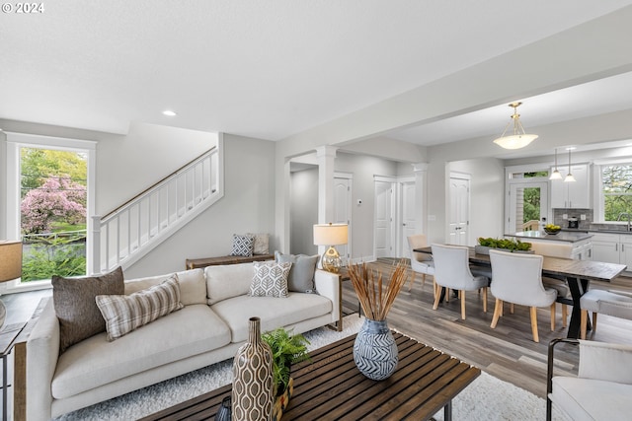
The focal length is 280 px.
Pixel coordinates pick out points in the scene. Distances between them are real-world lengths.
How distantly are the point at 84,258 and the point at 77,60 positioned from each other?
373 centimetres

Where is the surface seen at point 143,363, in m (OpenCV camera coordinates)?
(-1.13, 1.00, 1.85)

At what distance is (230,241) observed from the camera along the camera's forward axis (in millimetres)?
4898

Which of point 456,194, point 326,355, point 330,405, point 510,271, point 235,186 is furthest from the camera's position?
point 456,194

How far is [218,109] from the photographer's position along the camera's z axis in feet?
12.1

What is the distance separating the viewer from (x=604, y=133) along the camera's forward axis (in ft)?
12.3

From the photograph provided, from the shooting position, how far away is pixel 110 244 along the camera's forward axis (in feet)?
15.6

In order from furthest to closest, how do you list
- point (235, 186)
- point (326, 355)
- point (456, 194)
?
point (456, 194) → point (235, 186) → point (326, 355)

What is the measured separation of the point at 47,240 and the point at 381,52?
5.63 meters

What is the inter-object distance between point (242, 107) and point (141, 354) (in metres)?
2.87

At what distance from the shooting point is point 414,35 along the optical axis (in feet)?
6.80

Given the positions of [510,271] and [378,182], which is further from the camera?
[378,182]

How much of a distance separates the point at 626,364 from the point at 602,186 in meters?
6.56

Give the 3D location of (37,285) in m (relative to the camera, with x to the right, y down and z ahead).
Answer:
(-4.41, 1.19, 4.45)

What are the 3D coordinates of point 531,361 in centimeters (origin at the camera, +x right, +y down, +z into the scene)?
(186, 130, 242)

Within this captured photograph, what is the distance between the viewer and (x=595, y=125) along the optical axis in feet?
12.5

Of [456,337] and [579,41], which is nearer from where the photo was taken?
[579,41]

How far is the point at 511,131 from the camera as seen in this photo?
4.62m

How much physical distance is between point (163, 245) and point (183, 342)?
2.74 meters

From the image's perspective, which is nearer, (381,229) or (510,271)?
(510,271)

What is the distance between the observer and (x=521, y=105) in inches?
136

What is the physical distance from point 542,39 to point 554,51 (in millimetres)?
128

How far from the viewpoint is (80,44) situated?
7.14ft
